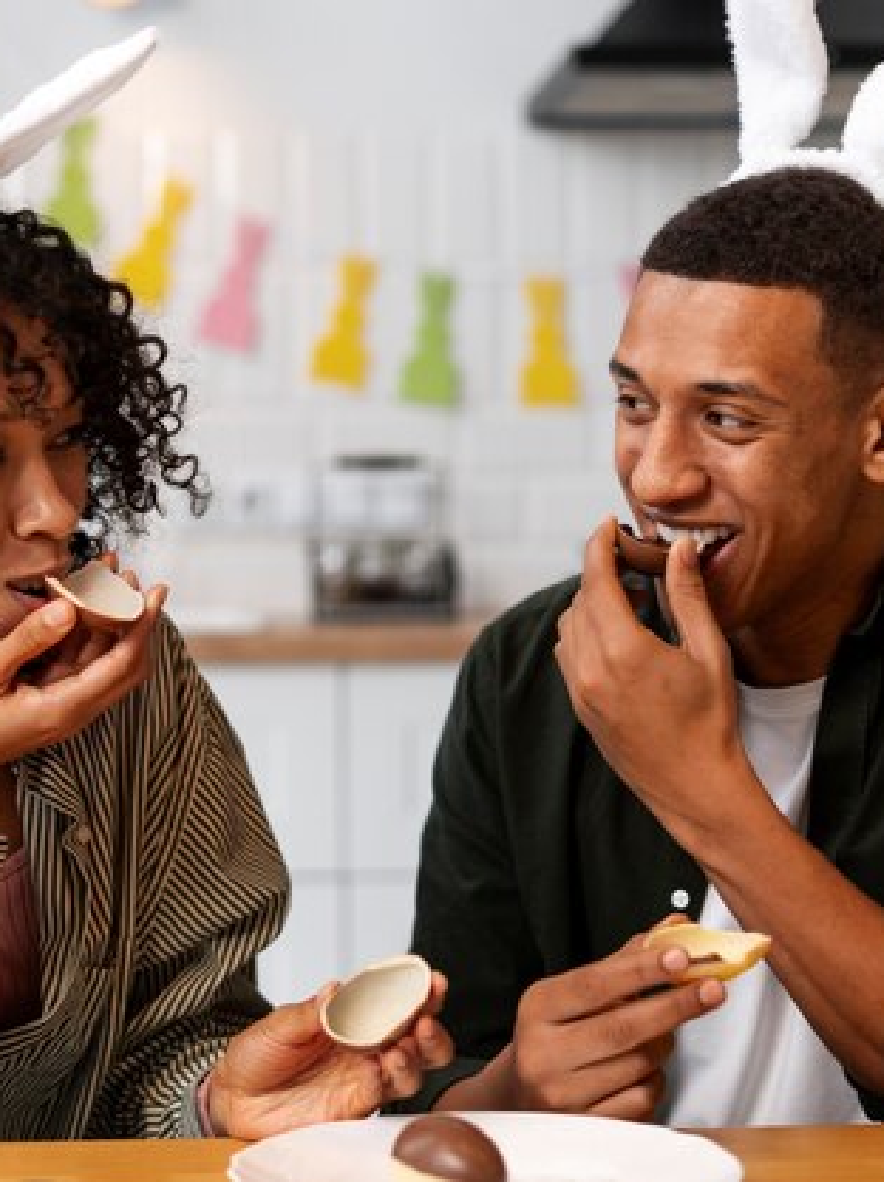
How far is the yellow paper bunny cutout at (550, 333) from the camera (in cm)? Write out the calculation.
Endpoints: (549, 274), (549, 408)
Actual span ≈ 24.9 cm
Span in pixels = 408 − 274 = 134 px
Focal length ≈ 2430 px
Depth = focal length × actual span ÷ span in pixels = 2430 × 24.9 ÷ 134 = 451.5 cm
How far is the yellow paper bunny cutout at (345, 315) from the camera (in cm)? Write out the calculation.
Endpoints: (355, 253), (336, 387)
Actual span ≈ 25.0 cm
Span in pixels = √((355 − 336)² + (387 − 253)²) = 135 px
Depth = focal length × actual span ÷ span in pixels = 2430 × 25.0 ÷ 135 = 450.0 cm
